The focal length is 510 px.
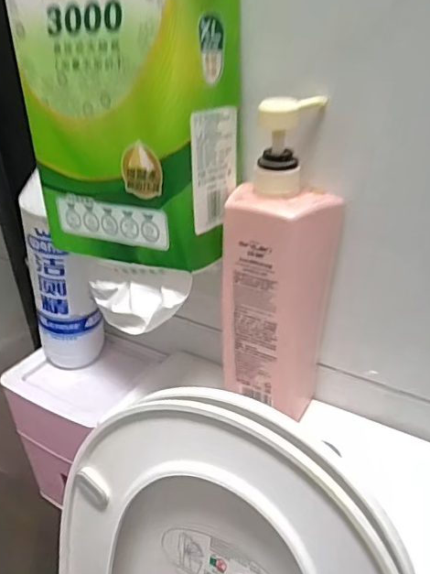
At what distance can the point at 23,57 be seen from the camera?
0.422m

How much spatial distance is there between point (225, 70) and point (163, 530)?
1.354 ft

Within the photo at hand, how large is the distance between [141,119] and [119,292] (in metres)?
0.159

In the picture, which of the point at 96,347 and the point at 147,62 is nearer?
the point at 147,62

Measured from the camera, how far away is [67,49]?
393 mm

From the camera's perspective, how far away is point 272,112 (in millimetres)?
380

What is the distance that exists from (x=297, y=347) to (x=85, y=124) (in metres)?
0.249

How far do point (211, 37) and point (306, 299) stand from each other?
0.209m

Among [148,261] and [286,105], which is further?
[148,261]

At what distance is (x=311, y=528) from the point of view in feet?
1.180

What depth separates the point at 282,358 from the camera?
0.444m

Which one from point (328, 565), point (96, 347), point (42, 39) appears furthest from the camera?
point (96, 347)

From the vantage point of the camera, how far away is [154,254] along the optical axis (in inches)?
16.88

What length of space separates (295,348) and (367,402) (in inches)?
4.98

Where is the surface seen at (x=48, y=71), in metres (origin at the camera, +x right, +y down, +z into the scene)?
(-0.129, -0.167, 0.411)

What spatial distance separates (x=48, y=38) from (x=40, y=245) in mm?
201

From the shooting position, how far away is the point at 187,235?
1.334ft

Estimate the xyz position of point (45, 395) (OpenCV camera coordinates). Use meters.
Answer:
(-0.197, 0.126, 0.595)

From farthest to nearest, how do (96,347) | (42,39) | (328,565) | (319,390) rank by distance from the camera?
(96,347) → (319,390) → (42,39) → (328,565)

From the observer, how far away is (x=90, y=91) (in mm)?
396

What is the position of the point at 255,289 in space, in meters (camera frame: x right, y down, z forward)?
(0.034, 0.002, 0.429)

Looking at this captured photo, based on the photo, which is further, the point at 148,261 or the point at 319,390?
the point at 319,390

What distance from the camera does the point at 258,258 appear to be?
414mm
